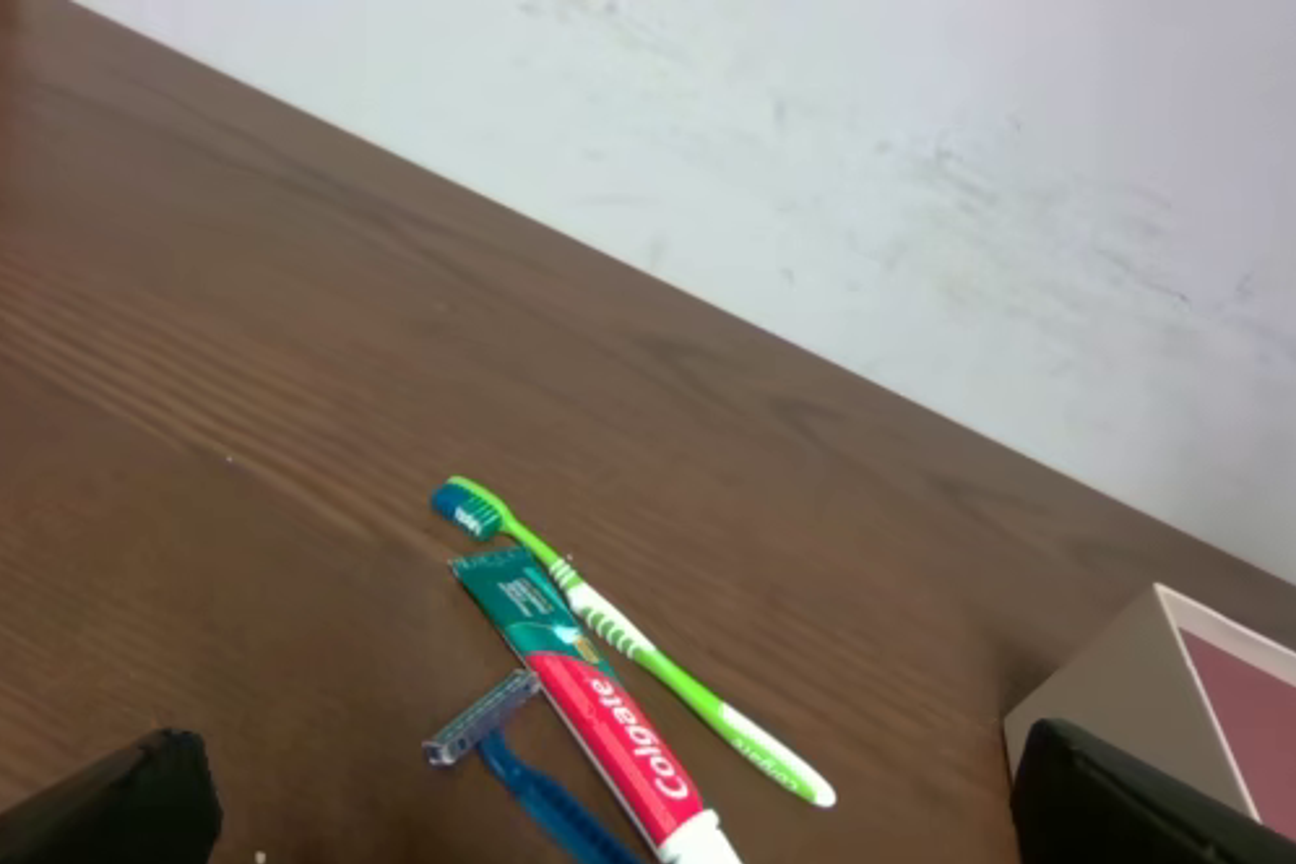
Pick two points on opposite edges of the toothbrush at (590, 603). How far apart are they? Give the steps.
Physical span: about 18.4 cm
Edge pixels: (442, 484), (834, 798)
Apparent span = sqrt((834 - 442)^2 + (798 - 484)^2) = 502 px
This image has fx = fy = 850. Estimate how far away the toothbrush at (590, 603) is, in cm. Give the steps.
Distance = focal length * physical span / apparent span = 850 * 18.4 / 502 = 31.2 cm
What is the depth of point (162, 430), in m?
0.315
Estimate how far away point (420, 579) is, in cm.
30.7
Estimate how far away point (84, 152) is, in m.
0.443
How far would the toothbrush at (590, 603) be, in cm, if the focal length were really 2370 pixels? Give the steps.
Distance = focal length * physical span / apparent span = 2370 * 18.4 / 502 = 86.9 cm
